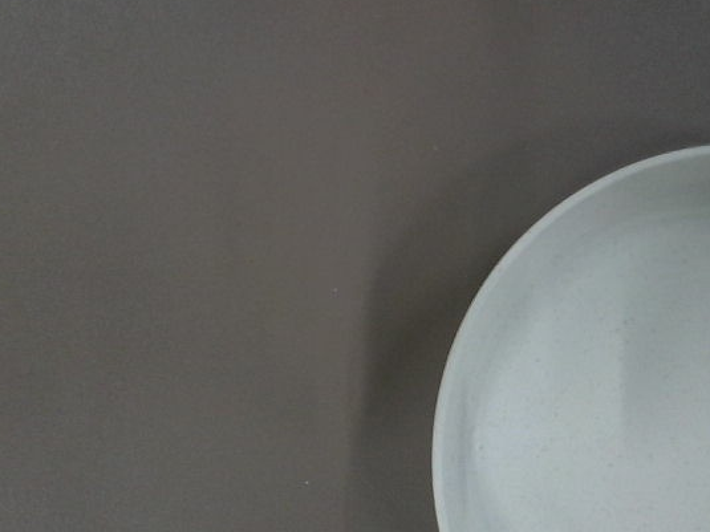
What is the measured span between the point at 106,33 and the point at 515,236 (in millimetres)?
168

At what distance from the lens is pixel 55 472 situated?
0.217 metres

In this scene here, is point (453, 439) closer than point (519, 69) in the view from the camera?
Yes

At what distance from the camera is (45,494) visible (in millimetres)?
217

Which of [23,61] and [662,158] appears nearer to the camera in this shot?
[662,158]

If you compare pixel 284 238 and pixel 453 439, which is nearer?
pixel 453 439

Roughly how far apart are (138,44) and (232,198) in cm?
6.7

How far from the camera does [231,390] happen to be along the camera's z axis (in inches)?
8.66

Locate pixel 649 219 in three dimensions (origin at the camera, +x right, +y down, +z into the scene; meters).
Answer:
(0.103, -0.016, 0.218)

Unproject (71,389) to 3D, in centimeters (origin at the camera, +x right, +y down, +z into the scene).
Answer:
(-10.1, 4.4, 21.9)

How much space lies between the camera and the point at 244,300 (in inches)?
8.73

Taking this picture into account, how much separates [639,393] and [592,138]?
9.3 cm

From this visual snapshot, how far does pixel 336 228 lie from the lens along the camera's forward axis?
22.4 centimetres

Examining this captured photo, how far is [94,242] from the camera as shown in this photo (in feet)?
0.726

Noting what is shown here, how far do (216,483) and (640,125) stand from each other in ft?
0.658

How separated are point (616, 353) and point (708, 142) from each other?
85mm

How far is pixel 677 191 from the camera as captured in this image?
0.695 feet

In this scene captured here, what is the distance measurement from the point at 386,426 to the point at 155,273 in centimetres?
9.9

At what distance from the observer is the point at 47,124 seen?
223mm

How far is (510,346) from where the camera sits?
0.217 meters

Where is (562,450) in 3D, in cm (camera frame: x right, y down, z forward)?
(7.2, 6.4, 21.7)
